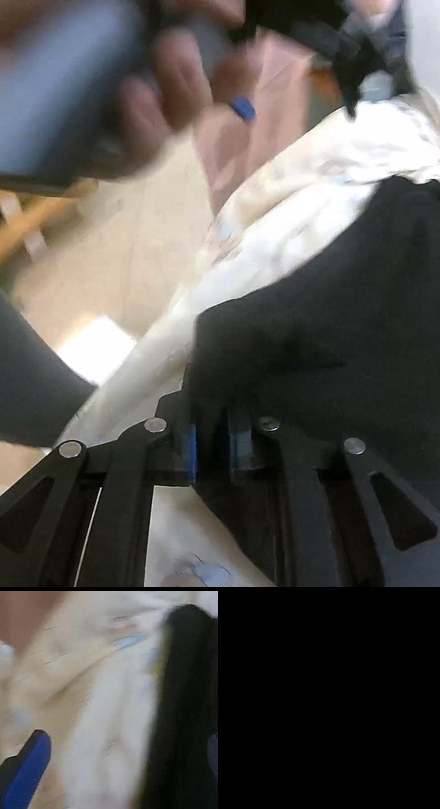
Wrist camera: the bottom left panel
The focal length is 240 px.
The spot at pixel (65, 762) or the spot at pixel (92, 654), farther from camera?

The more distant is the spot at pixel (92, 654).

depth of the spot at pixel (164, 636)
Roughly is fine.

Depth: 327mm.

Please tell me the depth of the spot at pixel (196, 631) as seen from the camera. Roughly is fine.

It's 315mm away.

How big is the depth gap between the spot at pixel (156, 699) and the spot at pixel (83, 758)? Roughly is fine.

Around 46mm deeper.

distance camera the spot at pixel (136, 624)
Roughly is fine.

Maybe 308mm.

